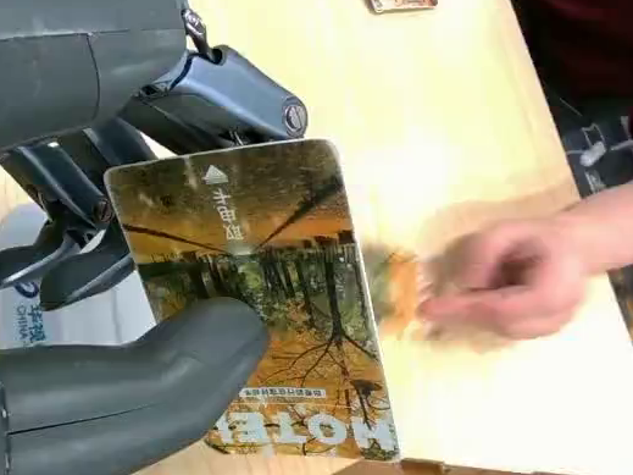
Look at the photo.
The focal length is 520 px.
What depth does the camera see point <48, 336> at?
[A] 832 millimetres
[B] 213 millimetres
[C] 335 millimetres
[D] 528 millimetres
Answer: B
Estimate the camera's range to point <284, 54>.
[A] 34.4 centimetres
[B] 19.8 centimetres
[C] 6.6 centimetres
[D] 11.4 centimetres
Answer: A
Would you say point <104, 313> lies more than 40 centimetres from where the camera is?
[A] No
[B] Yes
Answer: A
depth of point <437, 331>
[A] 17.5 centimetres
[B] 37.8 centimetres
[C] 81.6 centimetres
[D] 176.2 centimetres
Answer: B
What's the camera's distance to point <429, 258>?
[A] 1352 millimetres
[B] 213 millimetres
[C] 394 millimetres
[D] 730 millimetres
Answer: C
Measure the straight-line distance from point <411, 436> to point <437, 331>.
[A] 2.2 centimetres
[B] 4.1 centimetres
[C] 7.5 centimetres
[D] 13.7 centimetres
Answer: C
